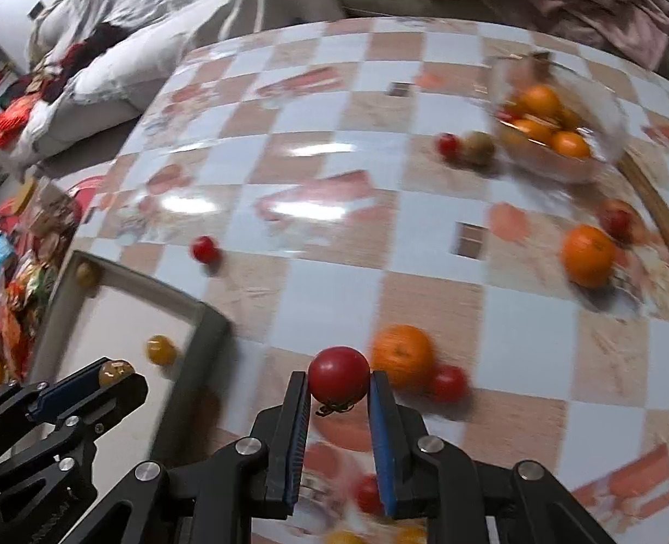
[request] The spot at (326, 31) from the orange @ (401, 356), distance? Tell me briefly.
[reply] Best guess: 41.5 cm.
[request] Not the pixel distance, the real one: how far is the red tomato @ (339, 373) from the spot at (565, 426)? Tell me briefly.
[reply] Best guess: 15.0 cm.
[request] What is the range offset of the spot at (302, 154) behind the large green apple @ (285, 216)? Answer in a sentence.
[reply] I can't find the large green apple in this picture.
